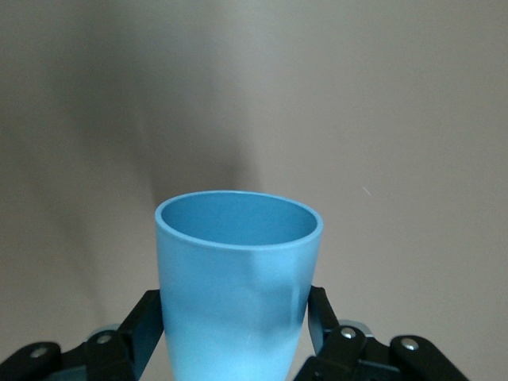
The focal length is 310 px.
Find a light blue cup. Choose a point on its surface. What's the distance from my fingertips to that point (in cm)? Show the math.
Where the fingertips would meet: at (235, 303), depth ≈ 16.4 cm
Light blue cup: at (236, 252), depth ≈ 12.1 cm
Forward = object depth − fingertip depth = 12.1 − 16.4 = -4.3 cm
Right of the fingertips ≈ 0.3 cm
Down from the fingertips ≈ -3.6 cm
Total distance = √(forward² + right² + down²) = √((-4.3)² + 0.3² + (-3.6)²) = 5.6 cm
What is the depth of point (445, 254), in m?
0.292
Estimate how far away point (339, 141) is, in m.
0.275
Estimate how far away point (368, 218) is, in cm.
28.1
